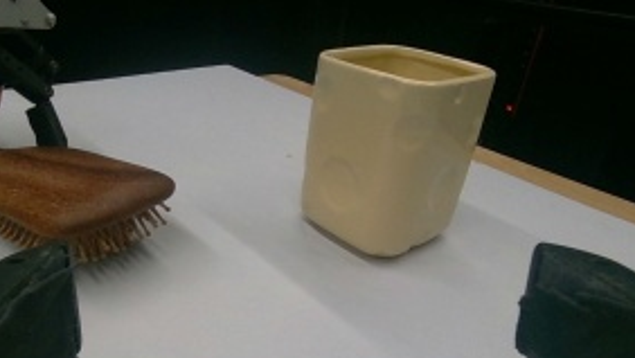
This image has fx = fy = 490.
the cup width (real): 0.097 m.
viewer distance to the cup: 0.257 m.
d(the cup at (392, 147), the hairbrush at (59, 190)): 0.180 m.
